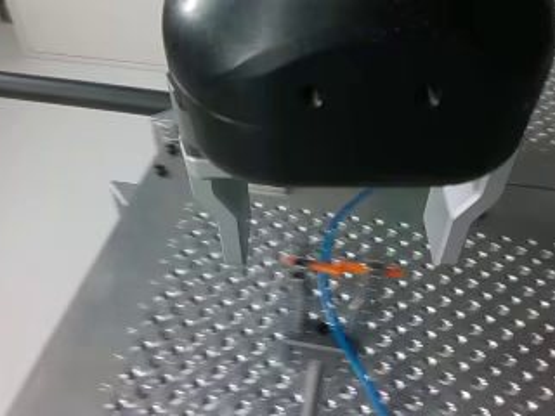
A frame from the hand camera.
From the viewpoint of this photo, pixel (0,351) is 1.14 m away.
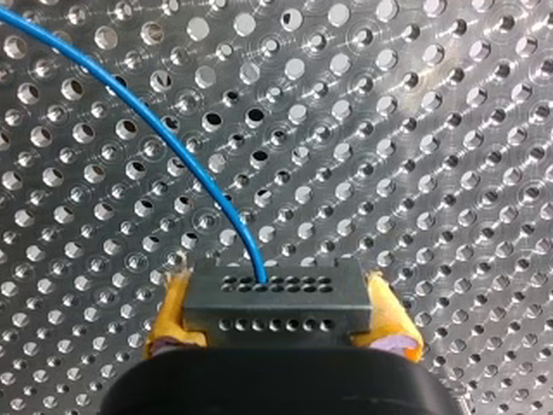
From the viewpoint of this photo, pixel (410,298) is 0.32 m away.
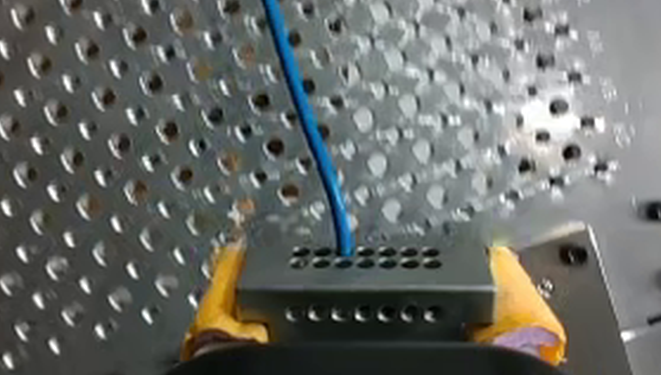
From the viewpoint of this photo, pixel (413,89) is 0.30 m away.
